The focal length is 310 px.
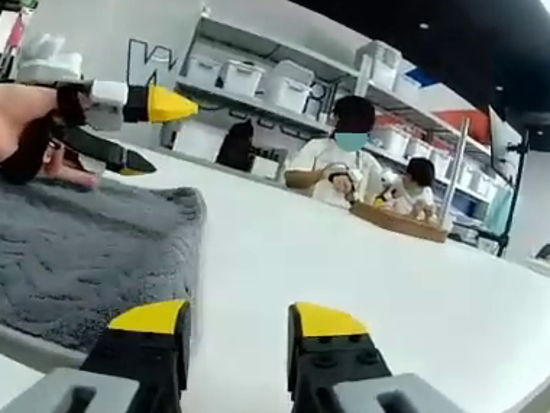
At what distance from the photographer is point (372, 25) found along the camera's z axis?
282.8 cm

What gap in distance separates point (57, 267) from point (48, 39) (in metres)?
0.24

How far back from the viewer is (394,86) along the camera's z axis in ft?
8.73

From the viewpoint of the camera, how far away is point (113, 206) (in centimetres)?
27.2

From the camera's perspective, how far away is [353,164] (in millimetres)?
1631

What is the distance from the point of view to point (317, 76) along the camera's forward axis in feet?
9.45

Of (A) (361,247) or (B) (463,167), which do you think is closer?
(A) (361,247)

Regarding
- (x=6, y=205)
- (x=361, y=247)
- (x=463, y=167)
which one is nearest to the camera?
(x=6, y=205)

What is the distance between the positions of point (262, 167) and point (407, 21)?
86.68 inches

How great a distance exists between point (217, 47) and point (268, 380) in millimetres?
2952

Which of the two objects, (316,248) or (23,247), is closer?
(23,247)

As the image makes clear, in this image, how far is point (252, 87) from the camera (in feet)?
7.16

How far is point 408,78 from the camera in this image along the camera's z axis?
2.70 m

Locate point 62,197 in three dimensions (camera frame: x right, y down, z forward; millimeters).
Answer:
(-194, -2, 233)

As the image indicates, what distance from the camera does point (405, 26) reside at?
8.775 ft

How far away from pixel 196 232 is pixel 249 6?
3.15 m

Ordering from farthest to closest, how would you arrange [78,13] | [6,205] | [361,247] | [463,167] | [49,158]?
[463,167] → [78,13] → [361,247] → [49,158] → [6,205]

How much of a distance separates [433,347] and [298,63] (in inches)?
110.29

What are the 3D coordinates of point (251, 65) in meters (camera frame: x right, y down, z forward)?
(-0.161, -1.055, 2.125)

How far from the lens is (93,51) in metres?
2.13

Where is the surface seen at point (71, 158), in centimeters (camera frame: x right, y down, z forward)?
(-20.5, -4.4, 25.6)

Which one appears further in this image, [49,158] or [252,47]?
[252,47]

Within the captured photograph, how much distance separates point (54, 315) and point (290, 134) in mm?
3048
